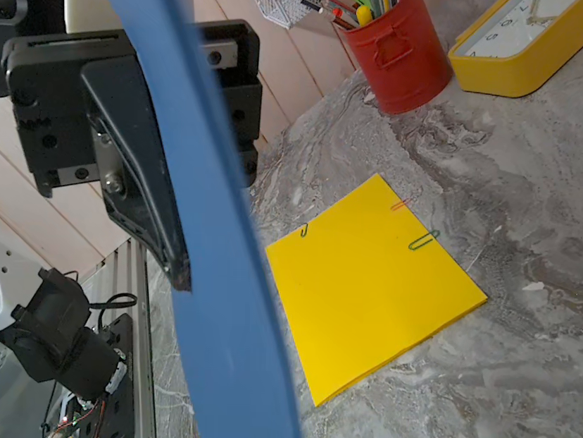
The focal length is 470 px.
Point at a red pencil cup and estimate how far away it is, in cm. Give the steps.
Location: (396, 45)
Endpoints: (383, 14), (428, 101)
Apparent span = √((428 − 383)² + (101 − 14)²) = 98 px
Real span ≈ 11.1 cm
Distance from the camera = focal length × real span ÷ apparent span = 470 × 11.1 ÷ 98 = 53.2 cm
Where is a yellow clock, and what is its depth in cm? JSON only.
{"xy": [556, 10], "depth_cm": 45.9}
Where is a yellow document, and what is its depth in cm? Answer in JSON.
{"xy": [373, 286], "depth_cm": 42.3}
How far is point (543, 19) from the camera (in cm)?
46.1
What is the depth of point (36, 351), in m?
0.472
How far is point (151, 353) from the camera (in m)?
0.575
